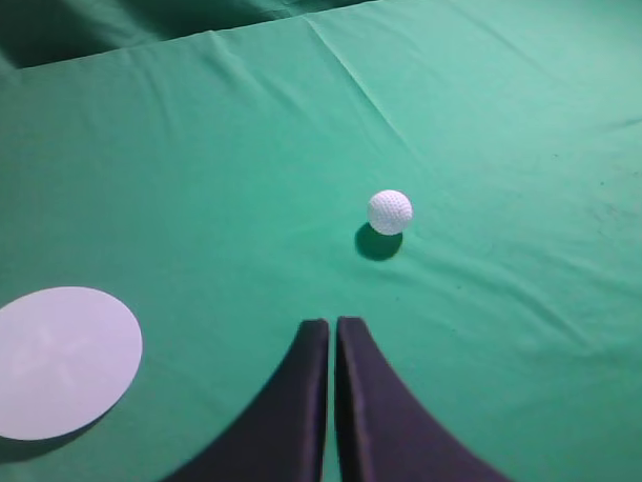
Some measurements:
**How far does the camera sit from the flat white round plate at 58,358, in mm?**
378 millimeters

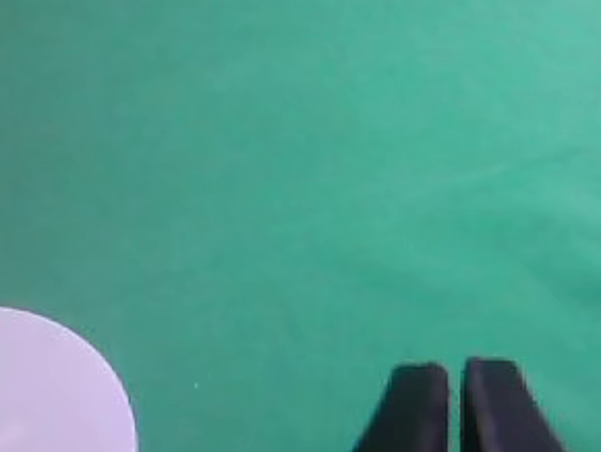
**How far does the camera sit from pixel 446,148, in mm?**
430 millimeters

